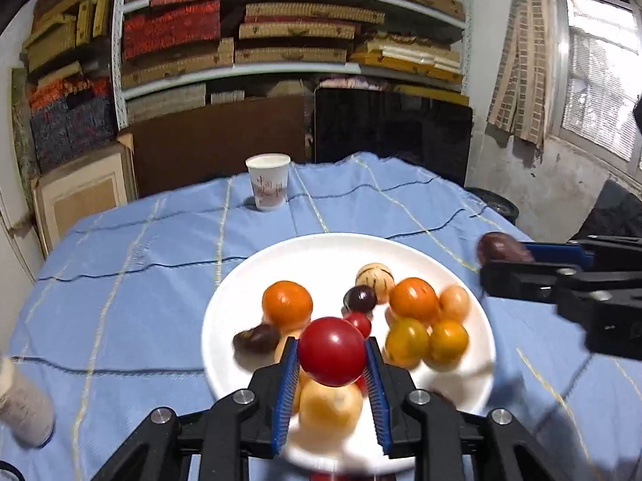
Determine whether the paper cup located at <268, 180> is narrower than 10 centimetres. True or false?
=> True.
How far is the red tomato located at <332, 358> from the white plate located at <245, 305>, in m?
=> 0.170 metres.
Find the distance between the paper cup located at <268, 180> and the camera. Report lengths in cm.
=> 40.4 centimetres.
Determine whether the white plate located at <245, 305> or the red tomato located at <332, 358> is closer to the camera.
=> The red tomato.
